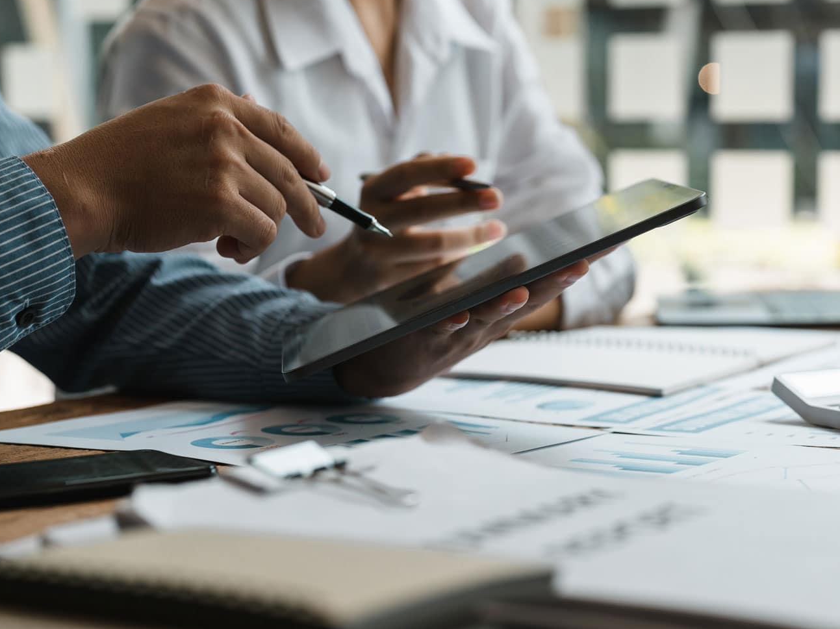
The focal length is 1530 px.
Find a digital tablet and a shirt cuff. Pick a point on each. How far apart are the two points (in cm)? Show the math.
Digital tablet: at (483, 276), depth ~ 75.6 cm
Shirt cuff: at (7, 248), depth ~ 69.0 cm
Offset across the image ~ 22.1 cm
Depth offset = 75.6 - 69.0 = 6.6 cm
Straight-line distance = sqrt(offset across the image**2 + depth offset**2) = sqrt(22.1**2 + 6.6**2) = 23.1 cm
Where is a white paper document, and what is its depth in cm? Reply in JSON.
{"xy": [269, 431], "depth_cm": 75.5}
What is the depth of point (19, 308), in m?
0.70
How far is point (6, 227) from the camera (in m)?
0.69
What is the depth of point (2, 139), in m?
0.91
